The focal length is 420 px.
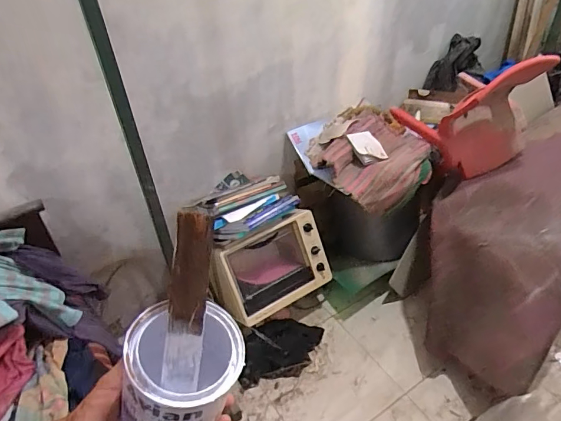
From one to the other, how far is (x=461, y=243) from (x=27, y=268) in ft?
4.399

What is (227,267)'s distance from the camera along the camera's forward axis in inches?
57.82

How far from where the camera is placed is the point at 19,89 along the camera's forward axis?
1086 mm

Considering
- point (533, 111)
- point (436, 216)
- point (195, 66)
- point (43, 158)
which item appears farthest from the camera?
point (533, 111)

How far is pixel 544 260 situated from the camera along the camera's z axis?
1.355 m

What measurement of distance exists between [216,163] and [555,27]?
184.8 cm

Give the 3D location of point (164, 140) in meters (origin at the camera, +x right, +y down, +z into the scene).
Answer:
(-0.381, -0.229, 1.373)

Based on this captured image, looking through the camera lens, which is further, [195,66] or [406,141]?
[406,141]

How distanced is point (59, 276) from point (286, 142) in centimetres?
94.0

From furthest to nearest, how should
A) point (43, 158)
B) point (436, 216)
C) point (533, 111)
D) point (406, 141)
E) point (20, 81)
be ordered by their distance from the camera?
point (533, 111) → point (406, 141) → point (436, 216) → point (43, 158) → point (20, 81)

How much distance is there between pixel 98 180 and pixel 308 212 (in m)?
0.749

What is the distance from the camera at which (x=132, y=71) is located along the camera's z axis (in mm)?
1263

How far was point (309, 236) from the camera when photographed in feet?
5.295

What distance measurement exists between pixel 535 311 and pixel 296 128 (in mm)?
1043

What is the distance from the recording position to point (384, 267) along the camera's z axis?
1.754 m

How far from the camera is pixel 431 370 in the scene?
4.983 ft

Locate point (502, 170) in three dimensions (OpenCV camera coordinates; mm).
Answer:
(834, -150, 1571)

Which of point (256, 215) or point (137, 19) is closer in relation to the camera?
point (137, 19)

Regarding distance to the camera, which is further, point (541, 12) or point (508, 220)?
point (541, 12)

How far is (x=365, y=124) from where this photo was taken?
1.699 metres

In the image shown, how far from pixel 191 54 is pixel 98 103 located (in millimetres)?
322

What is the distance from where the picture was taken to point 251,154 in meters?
1.611

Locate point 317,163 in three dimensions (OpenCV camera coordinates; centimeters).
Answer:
(14.7, -18.6, 164.0)
